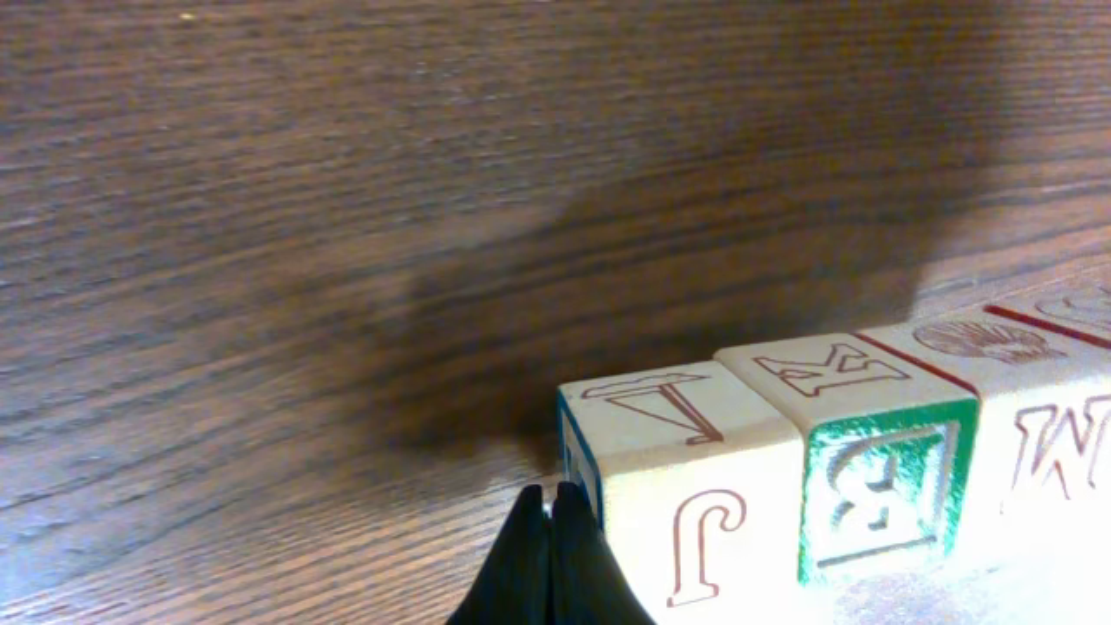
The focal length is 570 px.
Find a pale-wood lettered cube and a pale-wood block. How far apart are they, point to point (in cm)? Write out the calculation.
Pale-wood lettered cube: pixel (681, 445), depth ~ 8.1 cm
Pale-wood block: pixel (1035, 372), depth ~ 9.2 cm
Gap across the image ~ 6.2 cm
Depth gap = 9.2 - 8.1 = 1.1 cm
Total distance = sqrt(gap across the image**2 + depth gap**2) = sqrt(6.2**2 + 1.1**2) = 6.3 cm
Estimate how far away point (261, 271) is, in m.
0.080
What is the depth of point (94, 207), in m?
0.070
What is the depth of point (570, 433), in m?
0.094
